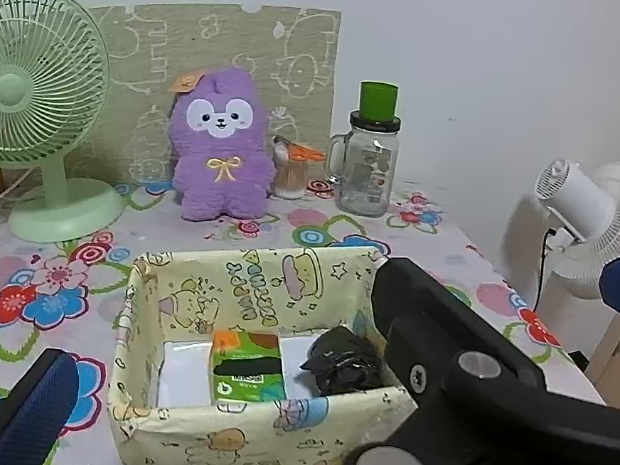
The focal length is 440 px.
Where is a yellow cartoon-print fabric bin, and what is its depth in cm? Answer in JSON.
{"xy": [281, 291], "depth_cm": 35.2}
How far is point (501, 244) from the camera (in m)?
0.872
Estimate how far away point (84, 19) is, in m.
0.397
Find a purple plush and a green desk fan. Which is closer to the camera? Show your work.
Purple plush: at (222, 172), depth ~ 56.8 cm
Green desk fan: at (17, 66), depth ~ 37.9 cm
Depths: 37.9 < 56.8
Answer: green desk fan
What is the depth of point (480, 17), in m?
0.632
